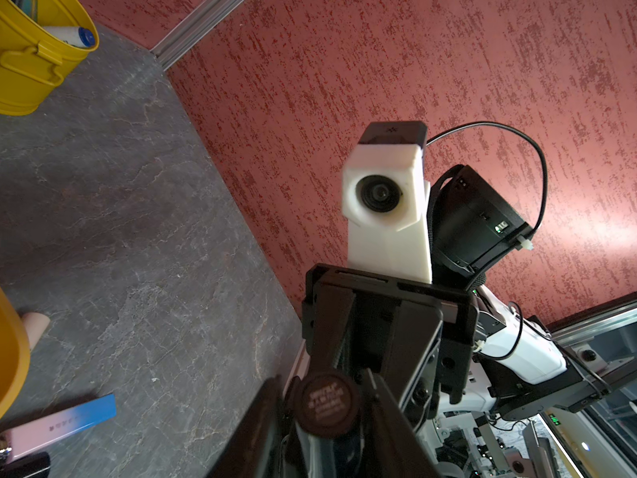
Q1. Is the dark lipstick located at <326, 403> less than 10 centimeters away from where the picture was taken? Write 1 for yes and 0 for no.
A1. 1

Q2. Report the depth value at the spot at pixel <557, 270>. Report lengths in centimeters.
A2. 63.7 centimeters

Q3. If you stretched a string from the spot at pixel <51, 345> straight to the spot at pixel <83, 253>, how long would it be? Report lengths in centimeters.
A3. 9.6 centimeters

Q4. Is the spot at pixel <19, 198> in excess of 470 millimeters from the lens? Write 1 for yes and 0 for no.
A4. 0

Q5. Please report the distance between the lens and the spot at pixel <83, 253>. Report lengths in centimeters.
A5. 30.4 centimeters

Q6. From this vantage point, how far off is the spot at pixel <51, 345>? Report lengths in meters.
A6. 0.248 meters

